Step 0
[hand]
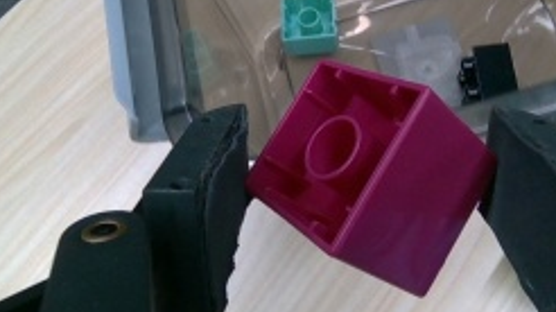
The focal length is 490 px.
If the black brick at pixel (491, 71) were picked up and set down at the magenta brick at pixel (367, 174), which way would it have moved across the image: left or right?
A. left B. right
A. left
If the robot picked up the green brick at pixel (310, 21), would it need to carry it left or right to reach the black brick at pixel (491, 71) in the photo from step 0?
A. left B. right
B. right
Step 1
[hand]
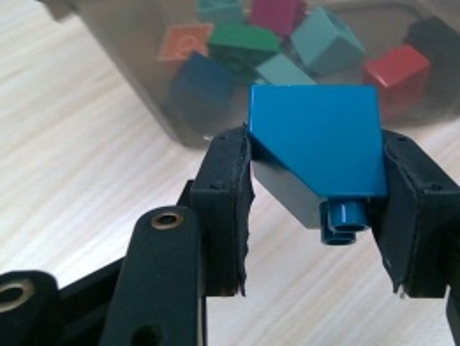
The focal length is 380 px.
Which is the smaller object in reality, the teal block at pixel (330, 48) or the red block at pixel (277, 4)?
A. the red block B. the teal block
A. the red block
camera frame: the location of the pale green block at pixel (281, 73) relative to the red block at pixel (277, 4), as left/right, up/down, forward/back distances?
Right 0.1 inches, down 0.8 inches, forward 1.4 inches.
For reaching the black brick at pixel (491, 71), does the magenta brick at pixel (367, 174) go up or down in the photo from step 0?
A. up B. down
A. up
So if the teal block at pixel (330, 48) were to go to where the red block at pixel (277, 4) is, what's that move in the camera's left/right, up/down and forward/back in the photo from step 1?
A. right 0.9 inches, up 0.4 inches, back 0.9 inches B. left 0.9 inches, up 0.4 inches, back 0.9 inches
B. left 0.9 inches, up 0.4 inches, back 0.9 inches
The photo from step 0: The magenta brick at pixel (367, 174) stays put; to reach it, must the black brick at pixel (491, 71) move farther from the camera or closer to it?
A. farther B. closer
B. closer
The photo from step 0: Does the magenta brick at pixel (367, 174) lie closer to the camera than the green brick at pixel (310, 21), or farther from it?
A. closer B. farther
A. closer
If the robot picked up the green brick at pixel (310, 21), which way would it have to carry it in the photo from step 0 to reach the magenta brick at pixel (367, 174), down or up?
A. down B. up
A. down
